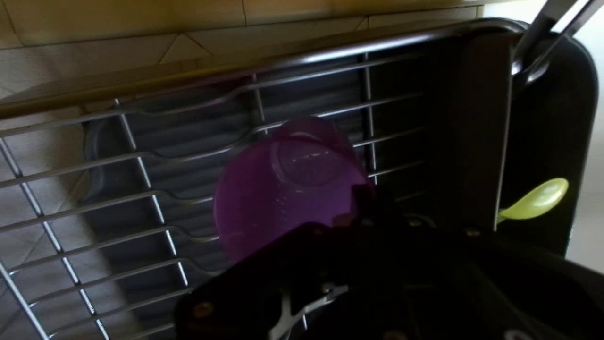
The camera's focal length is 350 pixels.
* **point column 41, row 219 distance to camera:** 9.3 inches.
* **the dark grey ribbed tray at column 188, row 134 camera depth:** 9.9 inches.
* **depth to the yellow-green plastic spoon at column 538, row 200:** 8.1 inches.
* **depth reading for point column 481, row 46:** 7.5 inches.
